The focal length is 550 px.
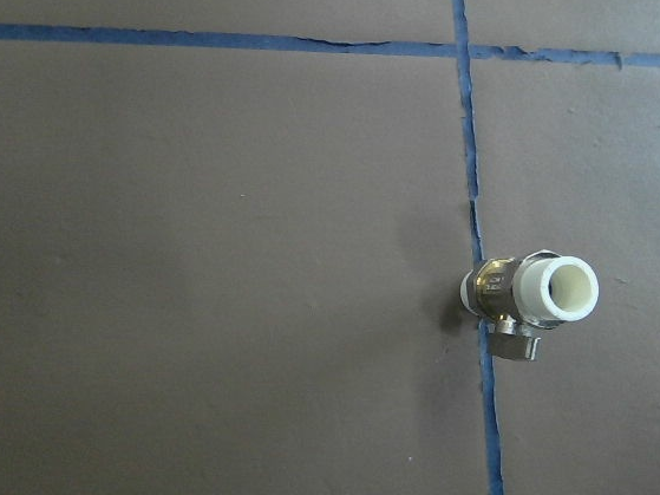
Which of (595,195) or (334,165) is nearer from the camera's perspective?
(334,165)

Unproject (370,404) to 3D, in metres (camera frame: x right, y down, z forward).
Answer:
(0.025, 0.099, 0.346)

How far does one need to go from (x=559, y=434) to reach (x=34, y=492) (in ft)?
1.066

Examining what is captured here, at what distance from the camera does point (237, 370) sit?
0.334m

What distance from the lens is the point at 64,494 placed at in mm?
310

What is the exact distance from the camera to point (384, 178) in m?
0.364

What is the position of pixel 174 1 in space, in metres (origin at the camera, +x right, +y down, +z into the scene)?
(-0.098, -0.155, 0.351)

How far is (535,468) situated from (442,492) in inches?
2.64

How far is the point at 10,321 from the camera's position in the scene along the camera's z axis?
0.315 m

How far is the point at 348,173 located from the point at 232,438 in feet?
0.592

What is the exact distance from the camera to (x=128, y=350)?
32.5cm

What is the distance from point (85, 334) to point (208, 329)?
6.9 cm

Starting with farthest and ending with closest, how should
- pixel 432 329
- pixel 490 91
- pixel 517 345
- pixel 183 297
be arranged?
pixel 490 91, pixel 432 329, pixel 183 297, pixel 517 345

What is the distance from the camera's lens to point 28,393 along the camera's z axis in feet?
1.027

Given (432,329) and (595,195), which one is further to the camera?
(595,195)

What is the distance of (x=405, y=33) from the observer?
1.238ft

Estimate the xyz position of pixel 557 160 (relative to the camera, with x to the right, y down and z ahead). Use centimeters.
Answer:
(16.3, -6.2, 38.8)

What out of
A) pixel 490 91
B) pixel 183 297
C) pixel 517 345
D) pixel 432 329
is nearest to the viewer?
pixel 517 345

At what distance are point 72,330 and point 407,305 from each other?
0.203 m

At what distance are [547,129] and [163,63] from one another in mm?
264

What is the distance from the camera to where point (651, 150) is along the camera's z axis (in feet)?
1.323

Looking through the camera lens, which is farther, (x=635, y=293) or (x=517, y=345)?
(x=635, y=293)

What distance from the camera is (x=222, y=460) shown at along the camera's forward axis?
0.327 m
